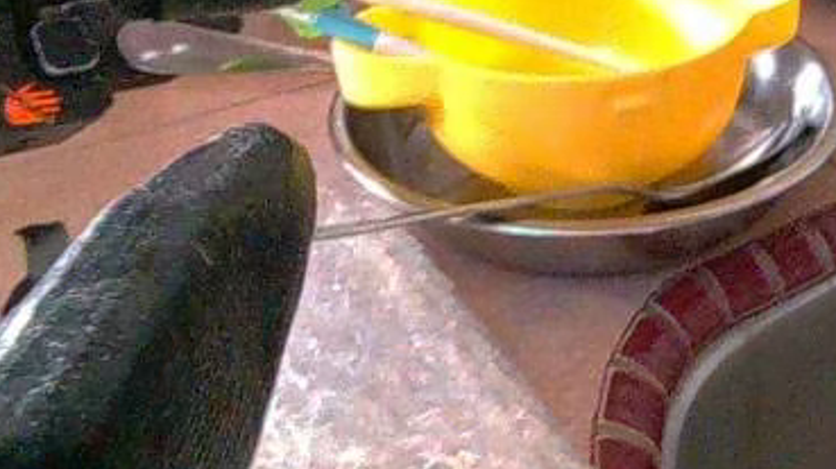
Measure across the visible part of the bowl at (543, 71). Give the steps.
Real size ≈ 11.7 cm
Edges: (336, 71), (744, 71)
Apparent size = 744 - 336 = 408 px
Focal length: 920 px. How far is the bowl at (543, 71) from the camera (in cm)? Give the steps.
Distance = focal length * real size / apparent size = 920 * 11.7 / 408 = 26.4 cm
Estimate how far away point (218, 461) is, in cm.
7.2
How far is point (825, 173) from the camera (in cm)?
29.6
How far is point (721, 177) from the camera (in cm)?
26.1
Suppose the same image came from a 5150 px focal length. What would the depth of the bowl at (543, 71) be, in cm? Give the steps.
Distance = focal length * real size / apparent size = 5150 * 11.7 / 408 = 147.7 cm
